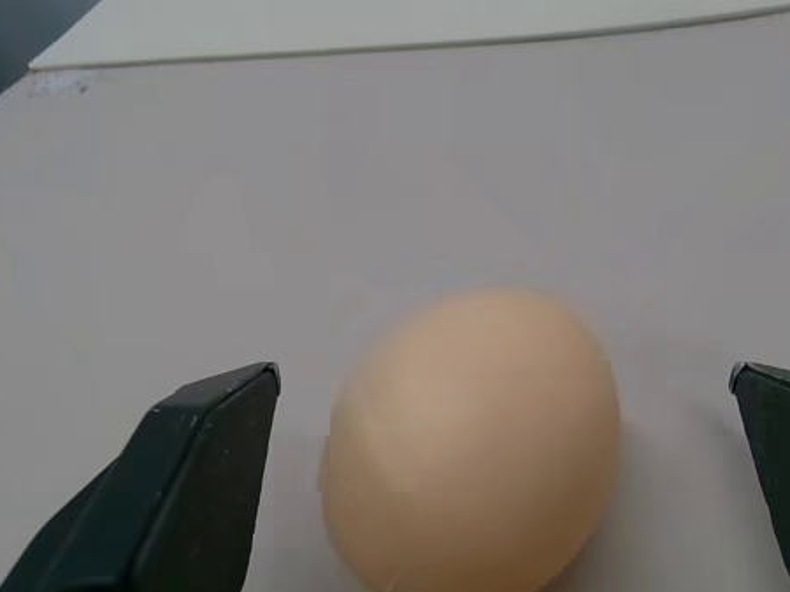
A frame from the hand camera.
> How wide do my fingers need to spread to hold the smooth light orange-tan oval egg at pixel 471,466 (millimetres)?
47mm
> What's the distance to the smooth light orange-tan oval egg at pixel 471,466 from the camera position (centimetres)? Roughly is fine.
9cm
